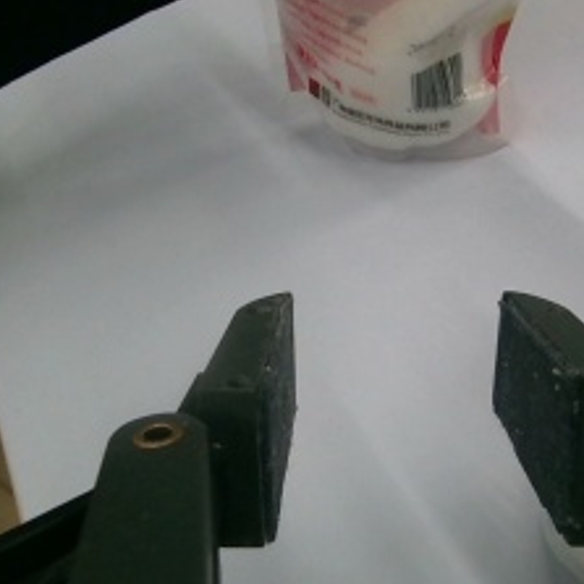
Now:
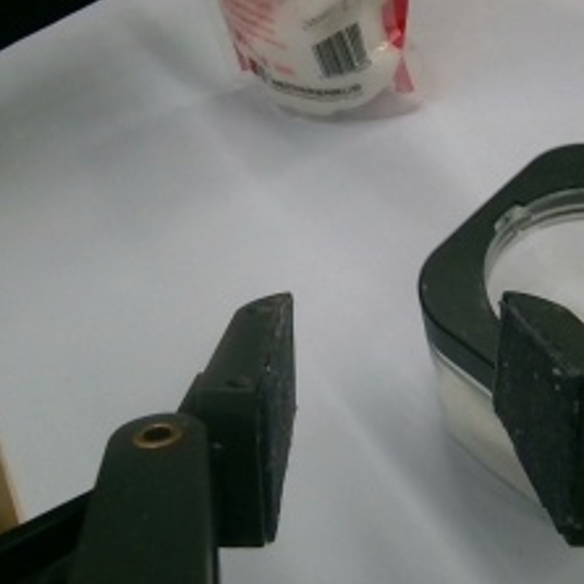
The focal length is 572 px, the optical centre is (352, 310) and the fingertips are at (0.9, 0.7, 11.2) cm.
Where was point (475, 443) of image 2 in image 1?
[578, 570]
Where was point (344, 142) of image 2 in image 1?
[412, 186]
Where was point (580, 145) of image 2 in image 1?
out of view
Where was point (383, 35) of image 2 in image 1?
[481, 70]
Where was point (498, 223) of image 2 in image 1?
out of view
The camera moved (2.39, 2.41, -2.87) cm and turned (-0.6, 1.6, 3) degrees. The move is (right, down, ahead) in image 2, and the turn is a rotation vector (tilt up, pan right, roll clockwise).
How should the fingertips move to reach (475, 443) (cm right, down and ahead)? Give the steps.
Match in image 1: (578, 570)
Lens distortion: small
Corrected for the turn = (578, 570) rotated by (0.6, -1.6, -3) degrees = (572, 548)
Shift in y = 548 - 443 = 105 px
Pixels from centre = 548 - 310 = 238 px
Depth = (focal length * move down - pixels from centre * move ahead) / shift = (572 * 2.41 - 238 * (-2.87)) / 105 = (1378.52 - (-683.06)) / 105 = 2061.58 / 105 = 19.6 cm
Right of the camera = (x - centre x) * depth / focal length = (475 - 352) * 19.6 / 572 = 4.2 cm
Down from the camera = (y - centre y) * depth / focal length = (443 - 310) * 19.6 / 572 = 4.6 cm
Offset = (right, down, depth) - fingertips = (4.2, 4.6, 19.6) - (0.9, 0.7, 11.2) = (3.3, 3.9, 8.4) cm
Between the fingers? no
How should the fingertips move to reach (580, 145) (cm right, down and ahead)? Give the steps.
Match in image 1: out of view, so can't triangulate
Estimated depth ≈ 15.8 cm
Right of the camera = (x - centre x) * depth / focal length = (580 - 352) * 15.8 / 572 = 6.3 cm
Down from the camera = (y - centre y) * depth / focal length = (145 - 310) * 15.8 / 572 = -4.6 cm
Offset = (right, down, depth) - fingertips = (6.3, -4.6, 15.8) - (0.9, 0.7, 11.2) = (5.4, -5.3, 4.6) cm
Between the fingers? no
